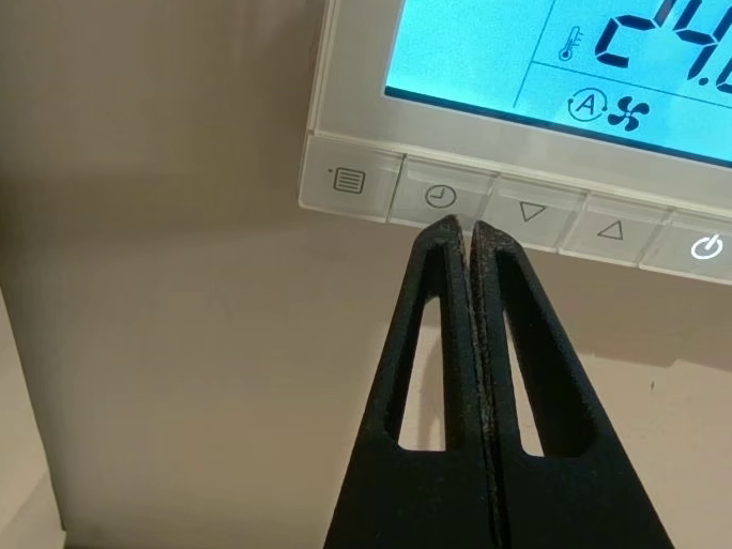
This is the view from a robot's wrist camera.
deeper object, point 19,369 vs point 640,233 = point 19,369
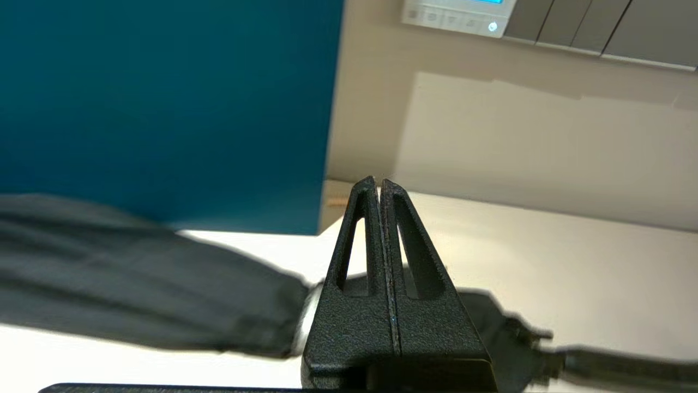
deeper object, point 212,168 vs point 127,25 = point 212,168
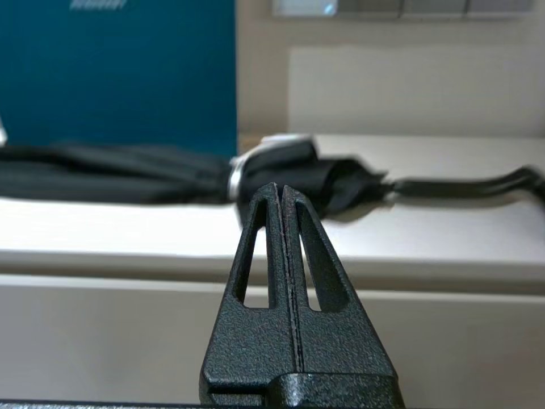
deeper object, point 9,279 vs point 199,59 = point 199,59
